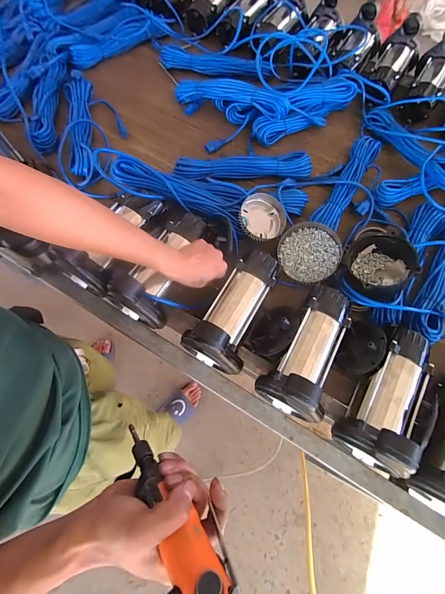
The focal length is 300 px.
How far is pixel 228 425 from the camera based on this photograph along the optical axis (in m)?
1.372

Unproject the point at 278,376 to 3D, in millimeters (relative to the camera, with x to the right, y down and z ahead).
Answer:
(98, 128, 508)

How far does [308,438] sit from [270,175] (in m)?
0.601

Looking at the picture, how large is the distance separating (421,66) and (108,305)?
115.7 cm

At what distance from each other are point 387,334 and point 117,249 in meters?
0.489

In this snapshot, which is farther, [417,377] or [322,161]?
[322,161]

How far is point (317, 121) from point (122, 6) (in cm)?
79.2

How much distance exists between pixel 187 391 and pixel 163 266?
0.990 meters

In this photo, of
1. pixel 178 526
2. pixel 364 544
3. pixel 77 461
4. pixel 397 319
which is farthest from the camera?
pixel 364 544

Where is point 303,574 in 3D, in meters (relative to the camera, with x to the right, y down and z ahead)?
(0.315, 1.021, 1.194)

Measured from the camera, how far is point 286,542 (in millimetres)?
1239

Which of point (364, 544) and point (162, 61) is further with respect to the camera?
point (364, 544)

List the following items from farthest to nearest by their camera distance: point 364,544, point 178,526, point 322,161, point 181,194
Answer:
1. point 364,544
2. point 322,161
3. point 181,194
4. point 178,526

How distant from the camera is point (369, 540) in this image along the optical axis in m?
1.192

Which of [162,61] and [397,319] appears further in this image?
[162,61]

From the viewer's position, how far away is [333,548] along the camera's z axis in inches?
47.52

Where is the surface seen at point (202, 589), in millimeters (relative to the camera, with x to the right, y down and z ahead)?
(-11, 204, 234)

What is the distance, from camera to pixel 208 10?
0.938 m

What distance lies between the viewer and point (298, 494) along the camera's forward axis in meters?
1.266

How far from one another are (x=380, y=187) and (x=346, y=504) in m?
1.245

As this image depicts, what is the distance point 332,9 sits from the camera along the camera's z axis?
875 mm

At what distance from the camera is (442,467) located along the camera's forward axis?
1.530 feet

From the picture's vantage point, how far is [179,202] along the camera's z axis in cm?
67.7
